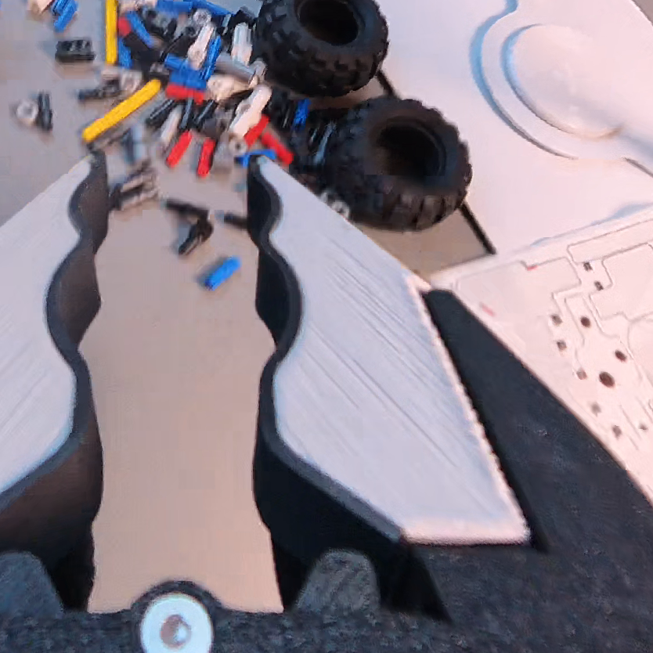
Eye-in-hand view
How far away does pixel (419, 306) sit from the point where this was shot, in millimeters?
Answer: ~98 millimeters
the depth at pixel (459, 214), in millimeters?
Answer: ~276 millimeters
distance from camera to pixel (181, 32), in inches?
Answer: ~9.6 inches
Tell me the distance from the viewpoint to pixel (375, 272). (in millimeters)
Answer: ~103 millimeters
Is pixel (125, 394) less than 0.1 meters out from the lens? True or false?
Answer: False
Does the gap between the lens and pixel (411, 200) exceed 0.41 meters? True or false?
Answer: False
